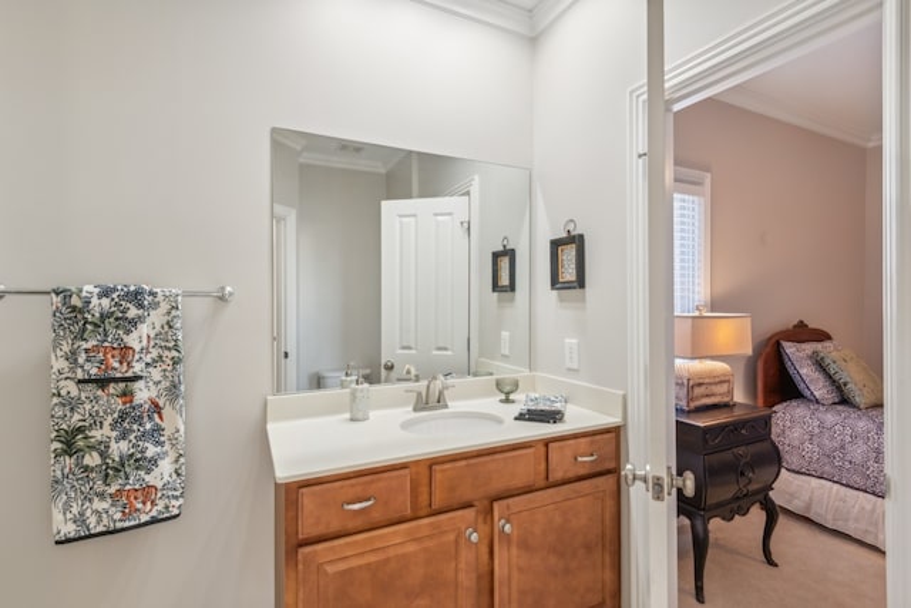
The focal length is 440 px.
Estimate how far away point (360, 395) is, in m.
1.724
